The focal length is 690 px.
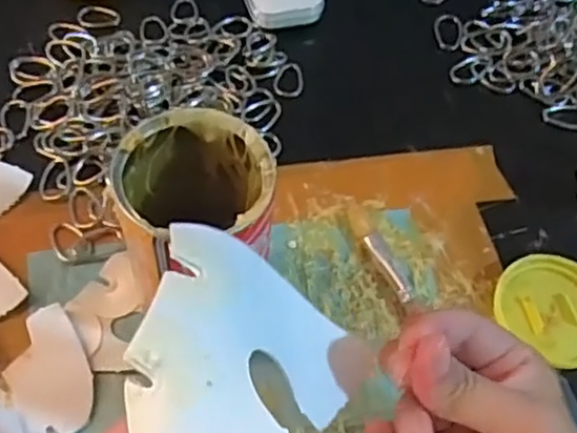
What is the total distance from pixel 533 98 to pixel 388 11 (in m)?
0.125

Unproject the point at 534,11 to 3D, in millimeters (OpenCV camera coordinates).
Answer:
(174, -145, 502)

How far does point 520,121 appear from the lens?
46.1 centimetres

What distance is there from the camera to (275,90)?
45.9 centimetres

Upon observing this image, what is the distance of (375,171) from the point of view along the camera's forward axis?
0.427 metres

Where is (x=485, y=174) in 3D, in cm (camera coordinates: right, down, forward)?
(12.2, -2.6, 43.4)

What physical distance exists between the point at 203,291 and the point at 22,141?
27.1 centimetres

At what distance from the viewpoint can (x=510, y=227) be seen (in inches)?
16.30

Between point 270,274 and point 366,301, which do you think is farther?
point 366,301

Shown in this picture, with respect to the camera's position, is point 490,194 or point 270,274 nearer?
point 270,274

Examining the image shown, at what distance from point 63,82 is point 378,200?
21.5cm

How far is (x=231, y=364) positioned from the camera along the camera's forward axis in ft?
0.603

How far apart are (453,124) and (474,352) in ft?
0.732

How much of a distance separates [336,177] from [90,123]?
155 mm

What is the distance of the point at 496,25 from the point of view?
49.6cm

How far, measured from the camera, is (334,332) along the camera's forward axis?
10.09 inches

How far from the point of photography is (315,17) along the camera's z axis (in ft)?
1.617

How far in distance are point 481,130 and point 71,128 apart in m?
0.260

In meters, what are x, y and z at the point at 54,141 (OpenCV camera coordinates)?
(-0.142, -0.045, 0.422)

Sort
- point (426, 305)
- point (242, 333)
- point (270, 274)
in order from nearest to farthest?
point (242, 333) → point (270, 274) → point (426, 305)

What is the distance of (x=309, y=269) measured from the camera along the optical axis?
1.267 feet

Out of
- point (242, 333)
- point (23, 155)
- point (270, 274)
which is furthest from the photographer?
point (23, 155)

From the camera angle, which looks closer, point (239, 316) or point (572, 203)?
point (239, 316)
